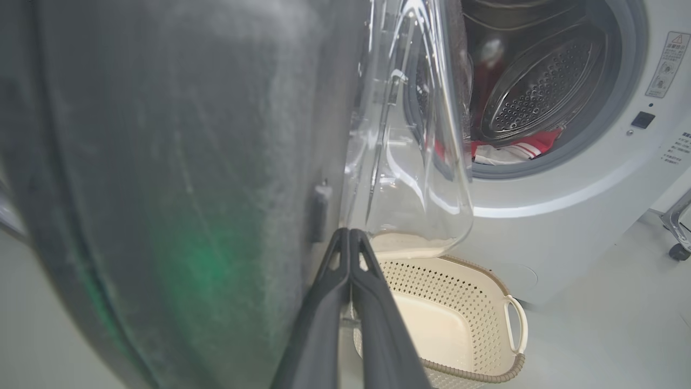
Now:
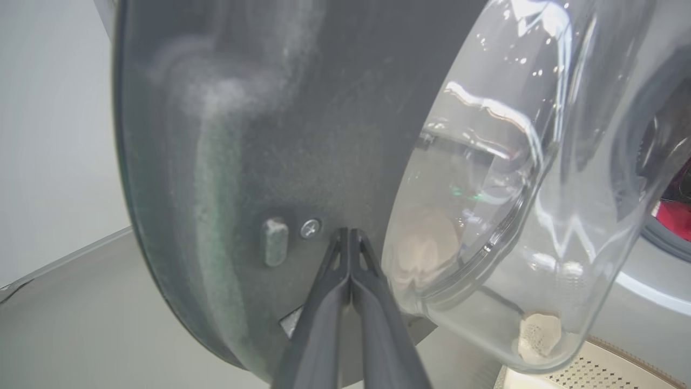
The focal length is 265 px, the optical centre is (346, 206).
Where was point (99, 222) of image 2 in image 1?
out of view
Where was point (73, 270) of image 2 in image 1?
out of view
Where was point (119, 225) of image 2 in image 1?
out of view
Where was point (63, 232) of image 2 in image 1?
out of view
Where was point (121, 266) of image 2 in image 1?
out of view
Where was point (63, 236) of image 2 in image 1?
out of view
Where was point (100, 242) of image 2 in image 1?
out of view
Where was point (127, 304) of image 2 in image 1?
out of view
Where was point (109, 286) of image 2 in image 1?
out of view
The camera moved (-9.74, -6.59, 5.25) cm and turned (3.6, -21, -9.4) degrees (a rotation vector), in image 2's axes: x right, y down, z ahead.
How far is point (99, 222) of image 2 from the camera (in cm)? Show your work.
In image 1: out of view, so can't triangulate
Estimated depth ≈ 55.7 cm
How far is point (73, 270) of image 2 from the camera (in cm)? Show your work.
In image 1: out of view, so can't triangulate
Estimated depth ≈ 52.6 cm
